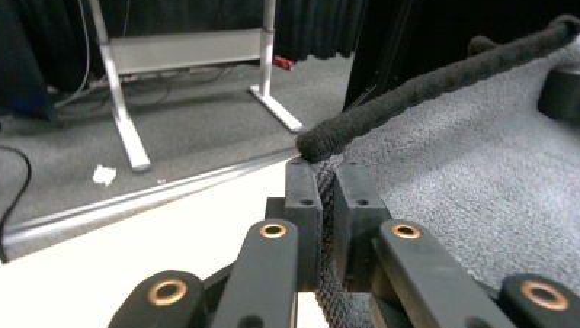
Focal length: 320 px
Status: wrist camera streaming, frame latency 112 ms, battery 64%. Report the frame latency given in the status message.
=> The frame latency is 112 ms.
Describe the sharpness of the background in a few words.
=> Slightly soft and grainy
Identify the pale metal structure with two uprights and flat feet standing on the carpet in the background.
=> It is the leg frame of a table or desk.
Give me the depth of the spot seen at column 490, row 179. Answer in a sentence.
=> The camera is 13.4 cm from the spot seen at column 490, row 179.
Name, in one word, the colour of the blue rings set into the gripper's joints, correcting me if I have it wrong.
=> Copper
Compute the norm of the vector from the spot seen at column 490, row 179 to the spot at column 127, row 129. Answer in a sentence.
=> My estimate is 147.6 cm.
